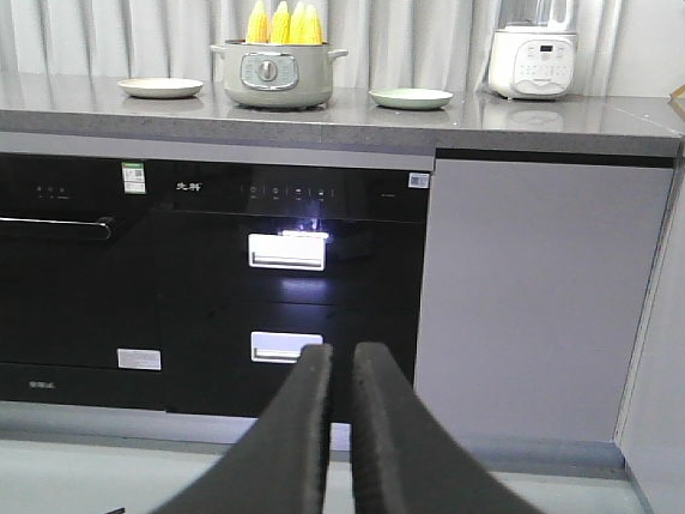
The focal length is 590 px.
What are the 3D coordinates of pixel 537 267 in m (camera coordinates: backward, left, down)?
(-1.241, -0.405, 0.023)

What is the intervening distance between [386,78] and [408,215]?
2.203 ft

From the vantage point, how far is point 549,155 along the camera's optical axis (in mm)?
1147

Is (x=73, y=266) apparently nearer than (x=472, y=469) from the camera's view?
No

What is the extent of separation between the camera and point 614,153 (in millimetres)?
1165

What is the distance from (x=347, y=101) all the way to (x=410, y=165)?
1.165 ft

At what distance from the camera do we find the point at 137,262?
1307 millimetres

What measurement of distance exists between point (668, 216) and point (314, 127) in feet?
2.41

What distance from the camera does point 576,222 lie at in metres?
1.20

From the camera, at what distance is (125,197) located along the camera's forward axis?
125.0cm

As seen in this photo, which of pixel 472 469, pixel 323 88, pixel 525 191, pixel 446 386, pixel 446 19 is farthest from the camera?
pixel 446 19

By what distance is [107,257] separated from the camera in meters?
1.31

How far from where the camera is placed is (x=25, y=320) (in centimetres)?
138.1

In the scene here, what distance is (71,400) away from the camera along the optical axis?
57.80 inches

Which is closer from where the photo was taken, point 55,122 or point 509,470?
point 55,122

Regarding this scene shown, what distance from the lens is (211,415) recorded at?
1.46m

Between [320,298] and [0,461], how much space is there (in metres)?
0.88

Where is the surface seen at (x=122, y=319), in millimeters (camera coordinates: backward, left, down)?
(-1366, 499, 142)

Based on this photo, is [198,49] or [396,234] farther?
[198,49]

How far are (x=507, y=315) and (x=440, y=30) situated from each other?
2.810ft

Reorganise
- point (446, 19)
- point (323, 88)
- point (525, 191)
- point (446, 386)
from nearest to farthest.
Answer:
point (525, 191), point (323, 88), point (446, 386), point (446, 19)

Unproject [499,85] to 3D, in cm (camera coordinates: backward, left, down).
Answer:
(-154.8, -41.2, -44.9)

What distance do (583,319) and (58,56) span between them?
1.63m
